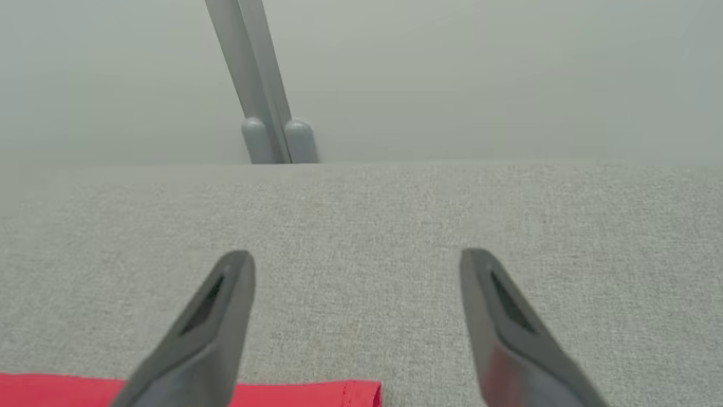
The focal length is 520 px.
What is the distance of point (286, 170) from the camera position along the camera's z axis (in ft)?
1.509

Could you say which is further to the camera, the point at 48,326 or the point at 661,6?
the point at 661,6

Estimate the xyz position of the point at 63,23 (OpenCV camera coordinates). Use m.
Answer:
(-0.416, -0.252, 0.714)

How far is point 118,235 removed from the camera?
0.396 metres

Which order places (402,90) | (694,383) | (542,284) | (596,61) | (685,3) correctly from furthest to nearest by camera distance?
(402,90)
(596,61)
(685,3)
(542,284)
(694,383)

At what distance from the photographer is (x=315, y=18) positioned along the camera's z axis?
0.648 metres

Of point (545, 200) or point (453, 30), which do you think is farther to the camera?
point (453, 30)

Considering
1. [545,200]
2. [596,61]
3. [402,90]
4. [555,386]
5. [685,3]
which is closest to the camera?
[555,386]

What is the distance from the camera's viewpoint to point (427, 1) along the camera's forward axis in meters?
0.614

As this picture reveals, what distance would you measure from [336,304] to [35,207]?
1.010 ft

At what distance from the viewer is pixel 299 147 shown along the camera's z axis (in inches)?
30.51

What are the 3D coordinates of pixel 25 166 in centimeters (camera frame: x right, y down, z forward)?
(-60.9, -6.8, 91.6)

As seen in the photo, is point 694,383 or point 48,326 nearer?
point 694,383

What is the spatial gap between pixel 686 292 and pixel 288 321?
0.757ft

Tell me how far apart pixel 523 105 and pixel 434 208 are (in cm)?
36.1

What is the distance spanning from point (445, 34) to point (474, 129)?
0.461 feet

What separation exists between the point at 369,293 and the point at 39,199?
0.333 meters

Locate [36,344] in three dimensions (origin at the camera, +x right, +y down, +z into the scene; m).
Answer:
(-0.207, 0.090, 0.318)

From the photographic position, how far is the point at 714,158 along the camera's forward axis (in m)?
0.691

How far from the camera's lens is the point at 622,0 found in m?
0.584

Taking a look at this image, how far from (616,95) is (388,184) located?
39.2 cm

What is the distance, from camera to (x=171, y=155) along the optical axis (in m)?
0.848

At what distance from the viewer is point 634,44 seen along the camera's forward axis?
2.010 ft
